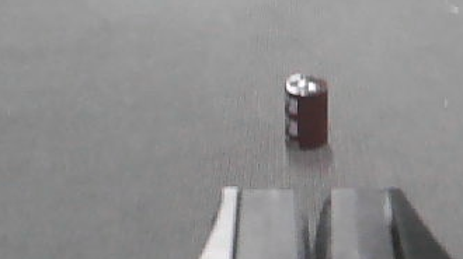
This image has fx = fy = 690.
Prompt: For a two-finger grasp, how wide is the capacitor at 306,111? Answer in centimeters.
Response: about 2.7 cm

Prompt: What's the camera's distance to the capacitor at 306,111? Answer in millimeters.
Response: about 445 mm

